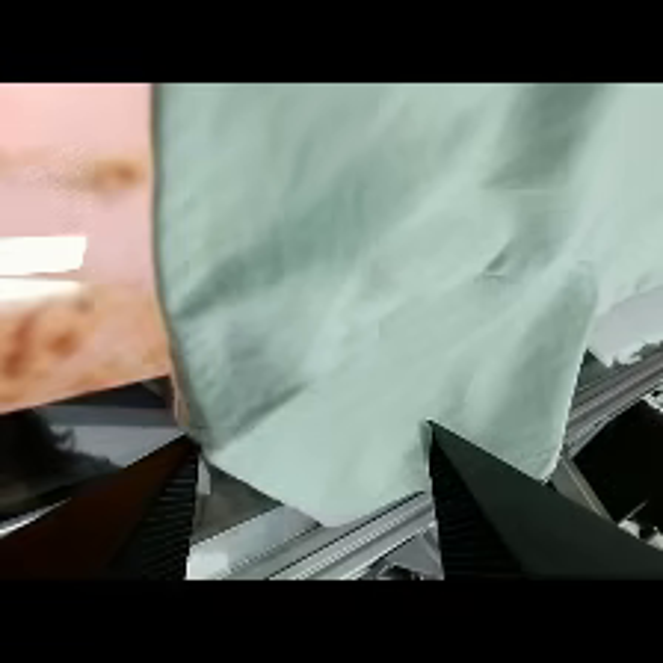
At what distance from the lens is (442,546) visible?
0.11m

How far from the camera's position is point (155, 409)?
0.18 m

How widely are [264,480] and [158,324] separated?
0.369 ft

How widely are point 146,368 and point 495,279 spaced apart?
141 millimetres

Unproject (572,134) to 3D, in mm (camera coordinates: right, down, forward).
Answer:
(79, -62, 212)

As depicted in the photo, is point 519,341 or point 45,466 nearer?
point 45,466

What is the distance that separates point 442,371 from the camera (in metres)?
0.29

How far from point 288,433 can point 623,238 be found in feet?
0.57

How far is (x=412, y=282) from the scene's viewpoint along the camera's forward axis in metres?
0.22

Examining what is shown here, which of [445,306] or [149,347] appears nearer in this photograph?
[149,347]

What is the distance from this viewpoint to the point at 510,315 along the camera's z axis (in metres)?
0.29

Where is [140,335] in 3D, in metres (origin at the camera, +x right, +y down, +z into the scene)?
(-0.037, -0.002, 0.156)

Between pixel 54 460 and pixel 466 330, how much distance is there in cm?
16.6

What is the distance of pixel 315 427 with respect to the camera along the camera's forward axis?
0.25 m

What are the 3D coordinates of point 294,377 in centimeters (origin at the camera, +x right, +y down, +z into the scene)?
(-0.4, 1.0, 21.3)

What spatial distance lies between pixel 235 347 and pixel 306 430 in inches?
2.80

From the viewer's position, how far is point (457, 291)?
240mm

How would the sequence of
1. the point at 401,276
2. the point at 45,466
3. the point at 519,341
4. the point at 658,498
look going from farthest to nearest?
the point at 658,498 > the point at 519,341 > the point at 401,276 > the point at 45,466

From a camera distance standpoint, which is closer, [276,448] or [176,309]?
[176,309]

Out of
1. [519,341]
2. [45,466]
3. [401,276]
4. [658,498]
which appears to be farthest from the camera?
[658,498]

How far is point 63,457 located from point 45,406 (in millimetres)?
21

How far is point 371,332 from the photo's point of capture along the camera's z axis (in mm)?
223

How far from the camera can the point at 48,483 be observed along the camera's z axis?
147 millimetres
